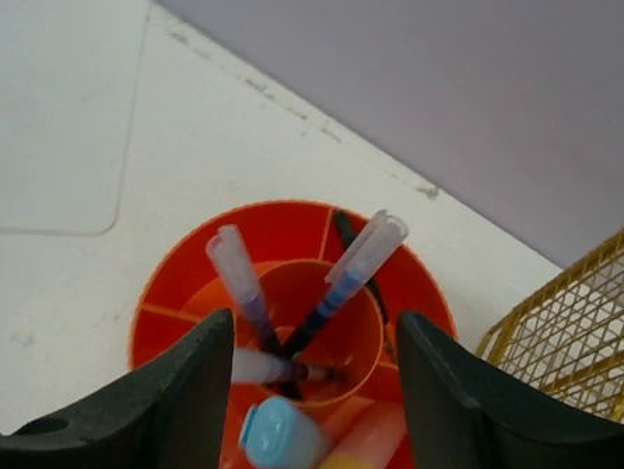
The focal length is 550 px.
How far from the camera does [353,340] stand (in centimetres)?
25.0

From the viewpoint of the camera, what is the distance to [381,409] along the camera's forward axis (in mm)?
261

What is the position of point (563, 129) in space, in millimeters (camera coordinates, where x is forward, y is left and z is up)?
(316, -146, 61)

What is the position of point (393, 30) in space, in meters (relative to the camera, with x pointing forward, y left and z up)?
(0.336, -0.050, 0.125)

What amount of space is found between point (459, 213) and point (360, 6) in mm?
161

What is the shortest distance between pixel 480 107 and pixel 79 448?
326 millimetres

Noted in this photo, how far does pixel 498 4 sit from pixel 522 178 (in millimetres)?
120

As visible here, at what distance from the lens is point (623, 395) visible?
0.16 meters

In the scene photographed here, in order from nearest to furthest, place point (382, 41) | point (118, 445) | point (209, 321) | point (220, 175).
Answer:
point (118, 445), point (209, 321), point (382, 41), point (220, 175)

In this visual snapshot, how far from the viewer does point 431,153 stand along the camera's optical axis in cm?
39.2

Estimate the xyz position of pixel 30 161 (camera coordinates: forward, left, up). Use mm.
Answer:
(369, 188, 49)

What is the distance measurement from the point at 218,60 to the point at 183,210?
137 millimetres

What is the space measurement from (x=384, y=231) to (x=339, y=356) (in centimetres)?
8.2

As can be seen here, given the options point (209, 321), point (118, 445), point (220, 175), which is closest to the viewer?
point (118, 445)

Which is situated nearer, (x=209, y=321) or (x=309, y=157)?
(x=209, y=321)

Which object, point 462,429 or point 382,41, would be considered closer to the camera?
point 462,429

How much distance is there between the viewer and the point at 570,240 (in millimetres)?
373

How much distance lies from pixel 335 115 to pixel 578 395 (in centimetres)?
27.5

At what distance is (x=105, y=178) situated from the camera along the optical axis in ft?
1.22

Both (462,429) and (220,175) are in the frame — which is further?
(220,175)

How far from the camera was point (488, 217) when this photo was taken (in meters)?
0.40

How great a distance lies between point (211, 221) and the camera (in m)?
0.27

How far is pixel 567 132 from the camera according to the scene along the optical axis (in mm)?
316
